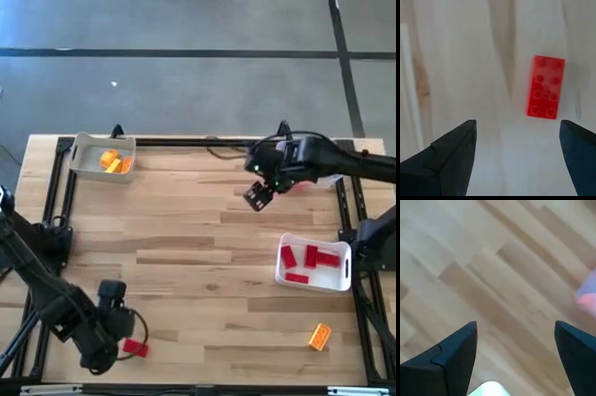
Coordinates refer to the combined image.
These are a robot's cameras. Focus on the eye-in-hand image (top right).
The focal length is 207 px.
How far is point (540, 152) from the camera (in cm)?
24.5
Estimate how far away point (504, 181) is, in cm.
24.6
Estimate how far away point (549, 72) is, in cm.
21.5
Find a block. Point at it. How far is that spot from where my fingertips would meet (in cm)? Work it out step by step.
Where the fingertips would meet: pixel (521, 130), depth: about 11.0 cm
Block: pixel (546, 87), depth: about 21.3 cm
Forward = object depth - fingertip depth = 21.3 - 11.0 = 10.3 cm
Right of the fingertips: about 3.4 cm
Down from the fingertips: about -2.7 cm
Distance = sqrt(forward^2 + right^2 + down^2) = sqrt(10.3^2 + 3.4^2 + (-2.7)^2) = 11.2 cm
